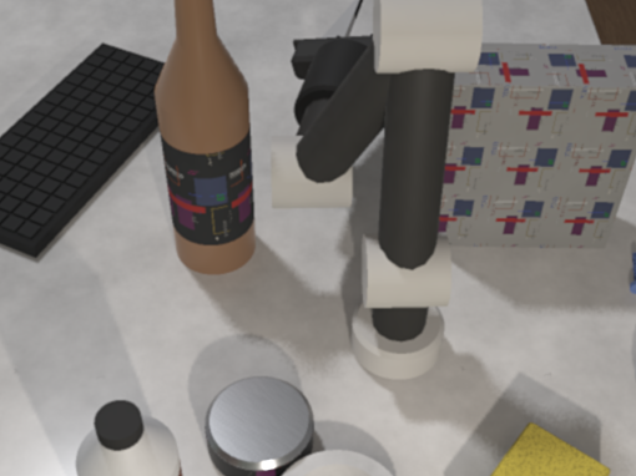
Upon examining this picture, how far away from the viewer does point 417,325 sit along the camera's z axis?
0.795 meters

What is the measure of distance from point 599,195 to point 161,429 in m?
0.455

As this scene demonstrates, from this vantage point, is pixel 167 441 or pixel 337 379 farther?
pixel 337 379

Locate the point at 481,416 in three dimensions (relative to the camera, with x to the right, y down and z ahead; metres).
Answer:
(0.135, 0.147, 0.796)

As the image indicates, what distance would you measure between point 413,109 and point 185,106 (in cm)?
19.8

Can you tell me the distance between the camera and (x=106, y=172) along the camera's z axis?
0.972 m

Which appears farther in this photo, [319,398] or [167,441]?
[319,398]

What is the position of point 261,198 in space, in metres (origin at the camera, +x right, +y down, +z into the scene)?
(-0.057, -0.039, 0.967)

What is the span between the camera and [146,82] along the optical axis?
3.499 ft

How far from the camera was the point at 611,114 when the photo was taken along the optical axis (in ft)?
2.643

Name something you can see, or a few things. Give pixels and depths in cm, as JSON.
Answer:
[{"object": "box", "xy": [544, 143], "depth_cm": 83.0}]

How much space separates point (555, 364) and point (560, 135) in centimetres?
19.7

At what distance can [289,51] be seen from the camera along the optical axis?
1136 mm

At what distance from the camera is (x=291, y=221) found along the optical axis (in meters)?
0.946

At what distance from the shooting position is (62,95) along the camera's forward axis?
3.437 feet

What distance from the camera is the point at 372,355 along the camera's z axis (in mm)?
803

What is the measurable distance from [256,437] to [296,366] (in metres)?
0.102
